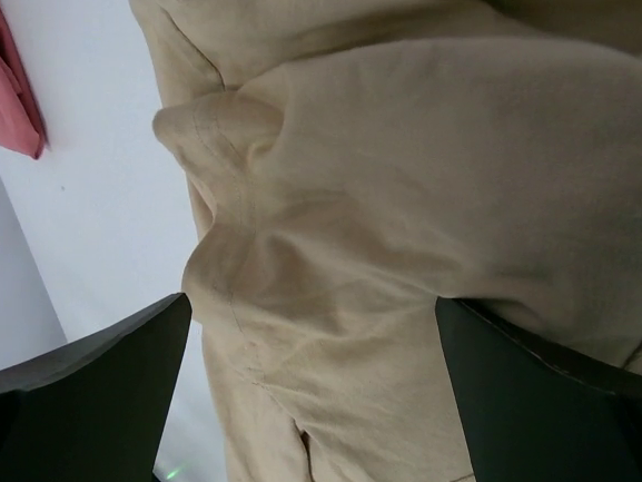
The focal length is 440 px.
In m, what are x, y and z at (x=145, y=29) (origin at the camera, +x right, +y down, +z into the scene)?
(-0.071, -0.086, 0.176)

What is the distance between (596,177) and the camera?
0.10m

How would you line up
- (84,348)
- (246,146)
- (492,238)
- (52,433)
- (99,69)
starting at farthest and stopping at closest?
(99,69) > (246,146) > (492,238) > (84,348) > (52,433)

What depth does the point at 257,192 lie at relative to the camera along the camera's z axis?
0.545 feet

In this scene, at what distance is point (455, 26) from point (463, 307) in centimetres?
7.6

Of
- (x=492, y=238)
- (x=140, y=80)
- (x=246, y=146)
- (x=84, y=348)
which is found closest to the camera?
(x=84, y=348)

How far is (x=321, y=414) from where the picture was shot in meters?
0.19

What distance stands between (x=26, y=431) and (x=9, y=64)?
1.292 ft

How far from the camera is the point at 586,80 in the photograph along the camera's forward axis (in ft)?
0.32

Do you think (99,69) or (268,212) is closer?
(268,212)

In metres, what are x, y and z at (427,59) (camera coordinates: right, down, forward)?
(0.028, -0.048, 0.115)

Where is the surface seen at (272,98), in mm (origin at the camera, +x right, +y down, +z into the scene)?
(-17, -49, 149)

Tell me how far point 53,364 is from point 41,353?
31.93 inches

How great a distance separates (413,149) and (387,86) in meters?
0.02

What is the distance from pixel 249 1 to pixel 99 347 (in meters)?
0.11

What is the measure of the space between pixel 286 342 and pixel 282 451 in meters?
0.12

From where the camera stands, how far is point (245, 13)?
0.14 metres

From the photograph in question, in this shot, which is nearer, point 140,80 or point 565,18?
point 565,18

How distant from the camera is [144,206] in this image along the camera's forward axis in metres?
0.30

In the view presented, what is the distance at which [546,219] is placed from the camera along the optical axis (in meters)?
0.11

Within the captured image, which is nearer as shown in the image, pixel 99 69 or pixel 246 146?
pixel 246 146

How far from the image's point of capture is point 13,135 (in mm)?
372

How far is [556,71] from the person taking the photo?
10.1cm
